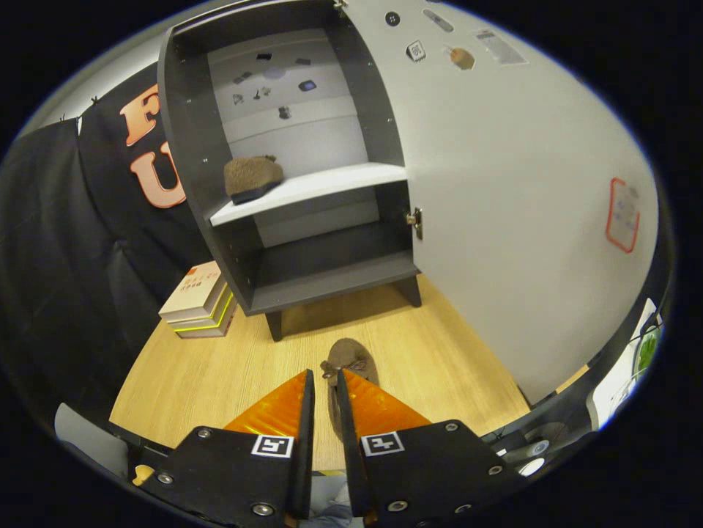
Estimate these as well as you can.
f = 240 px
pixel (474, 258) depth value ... 246 mm.
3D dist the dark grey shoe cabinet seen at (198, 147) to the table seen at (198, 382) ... 522 mm.
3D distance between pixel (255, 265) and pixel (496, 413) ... 565 mm.
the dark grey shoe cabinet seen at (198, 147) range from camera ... 300 mm.
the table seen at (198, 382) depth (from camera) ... 361 mm.
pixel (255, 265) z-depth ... 501 mm.
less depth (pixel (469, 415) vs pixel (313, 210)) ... Pixel (469, 415).
